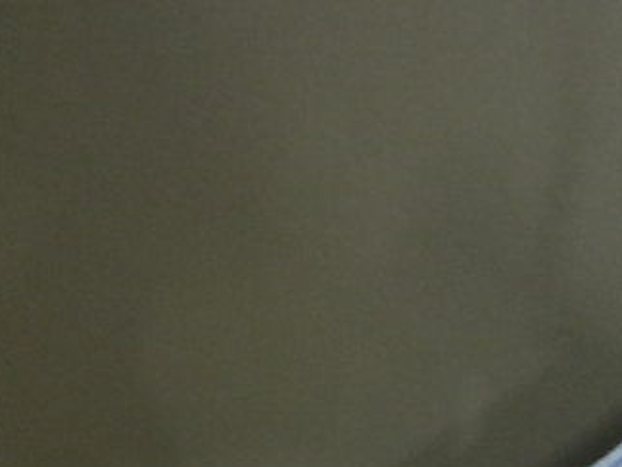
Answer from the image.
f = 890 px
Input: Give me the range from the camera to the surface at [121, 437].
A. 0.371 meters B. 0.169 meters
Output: B. 0.169 meters
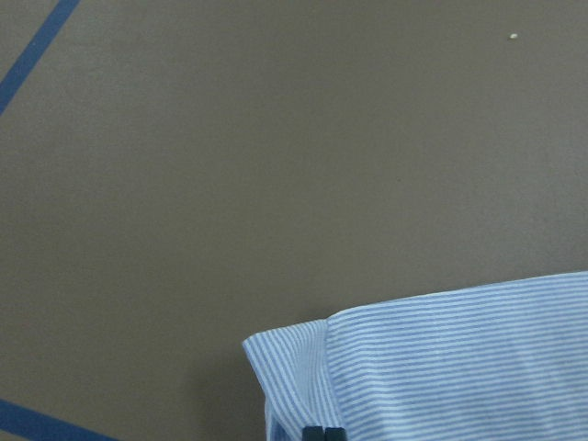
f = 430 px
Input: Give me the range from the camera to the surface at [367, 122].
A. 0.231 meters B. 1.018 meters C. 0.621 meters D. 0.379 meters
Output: A. 0.231 meters
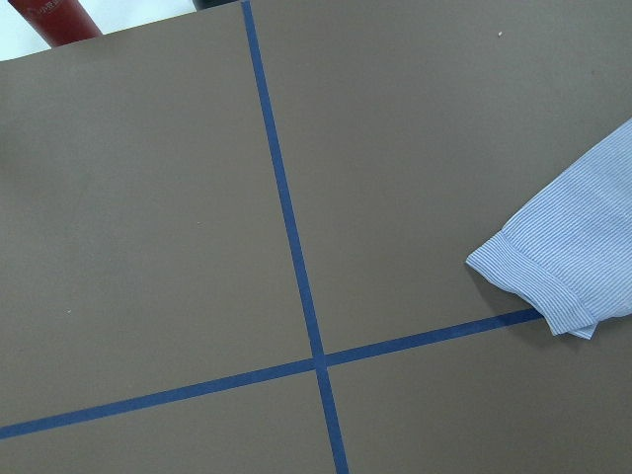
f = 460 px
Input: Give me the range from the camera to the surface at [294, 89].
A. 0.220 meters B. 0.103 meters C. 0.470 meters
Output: C. 0.470 meters
